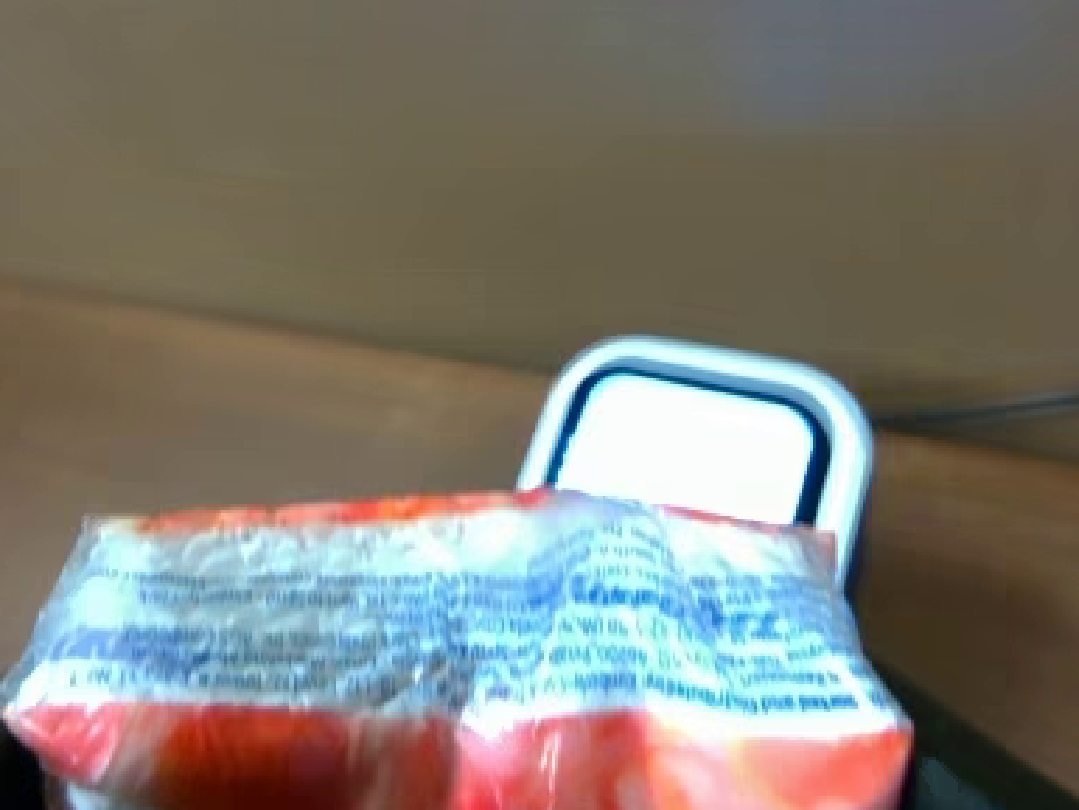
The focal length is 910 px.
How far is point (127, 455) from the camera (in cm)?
44.1
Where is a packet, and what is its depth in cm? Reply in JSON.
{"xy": [545, 651], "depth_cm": 6.1}
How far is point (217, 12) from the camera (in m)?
0.32
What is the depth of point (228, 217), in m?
0.42
